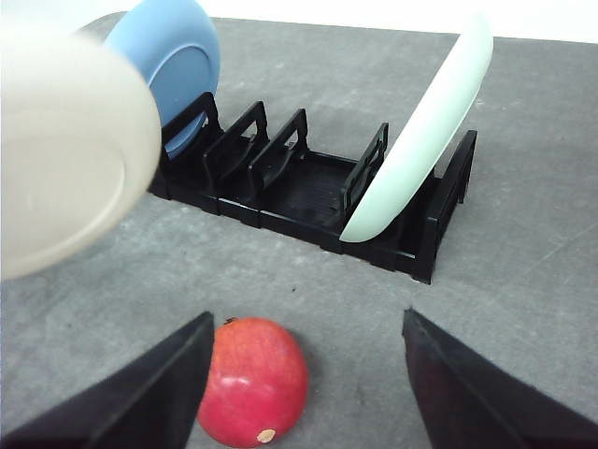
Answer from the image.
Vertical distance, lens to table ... 31 cm
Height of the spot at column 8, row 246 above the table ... 14 cm
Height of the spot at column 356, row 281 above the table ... 0 cm
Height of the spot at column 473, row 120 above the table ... 0 cm
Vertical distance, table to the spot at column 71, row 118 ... 19 cm
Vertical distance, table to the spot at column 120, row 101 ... 18 cm
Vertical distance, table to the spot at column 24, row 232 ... 14 cm
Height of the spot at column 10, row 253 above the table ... 13 cm
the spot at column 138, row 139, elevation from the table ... 15 cm
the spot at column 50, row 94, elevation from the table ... 20 cm
